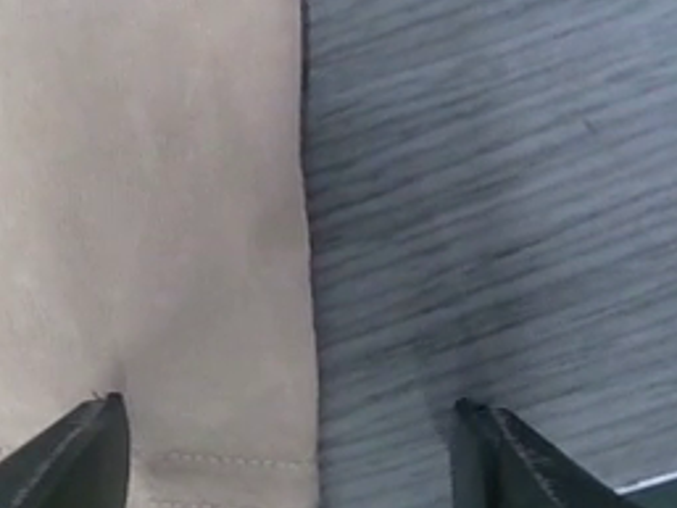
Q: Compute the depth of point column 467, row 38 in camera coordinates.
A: 0.137 metres
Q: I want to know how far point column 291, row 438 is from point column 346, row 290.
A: 0.025 metres
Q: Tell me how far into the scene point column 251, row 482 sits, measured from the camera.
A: 0.156 metres
